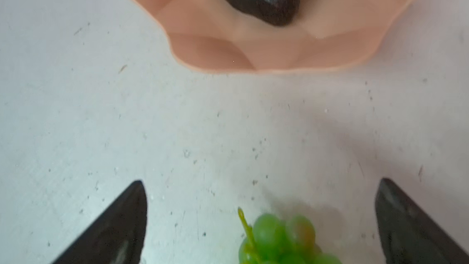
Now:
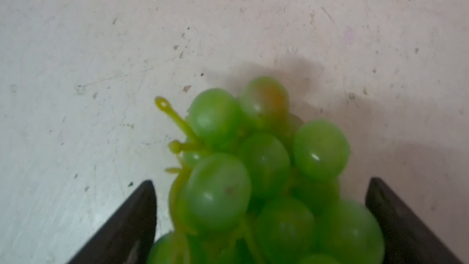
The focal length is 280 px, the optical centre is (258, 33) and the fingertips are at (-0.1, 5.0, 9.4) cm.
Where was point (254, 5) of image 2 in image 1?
[312, 140]
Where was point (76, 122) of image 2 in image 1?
[179, 175]
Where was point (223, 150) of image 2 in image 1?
[271, 259]
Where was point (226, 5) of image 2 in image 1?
[293, 133]
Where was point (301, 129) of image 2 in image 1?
[319, 257]
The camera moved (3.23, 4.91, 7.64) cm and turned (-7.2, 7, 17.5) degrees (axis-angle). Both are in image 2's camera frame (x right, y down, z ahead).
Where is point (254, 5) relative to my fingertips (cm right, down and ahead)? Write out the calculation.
Match in image 1: (312, 140)
Lens distortion: small, but non-square pixels can throw off triangulation
Estimated depth: about 14.0 cm
Right of the camera = (x - centre x) * depth / focal length = (254 - 258) * 14.0 / 280 = -0.2 cm
Down from the camera = (y - centre y) * depth / focal length = (5 - 33) * 14.0 / 280 = -1.4 cm
Offset = (right, down, depth) - fingertips = (-0.2, -1.4, 14.0) - (-0.1, 5.0, 9.4) = (-0.1, -6.4, 4.6) cm
Would closing now pinch that exact spot? no
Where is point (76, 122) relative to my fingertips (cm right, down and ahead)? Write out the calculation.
Match in image 1: (179, 175)
Lens distortion: small
Without the rotation = (179, 175) rotated by (7.2, -7, -17.5) degrees = (188, 159)
Parallax in x = 188 - 76 = 112 px
Pixels from centre = 188 - 258 = -70 px
Depth = (focal length * move right - pixels from centre * move ahead) / parallax = (280 * 3.23 - (-70) * 7.64) / 112 = (904.4 - (-534.8)) / 112 = 1439.2 / 112 = 12.8 cm
Right of the camera: about -8.3 cm
Down from the camera: about 3.8 cm
Offset = (right, down, depth) - fingertips = (-8.3, 3.8, 12.8) - (-0.1, 5.0, 9.4) = (-8.2, -1.2, 3.4) cm
Would closing now pinch that exact spot? no
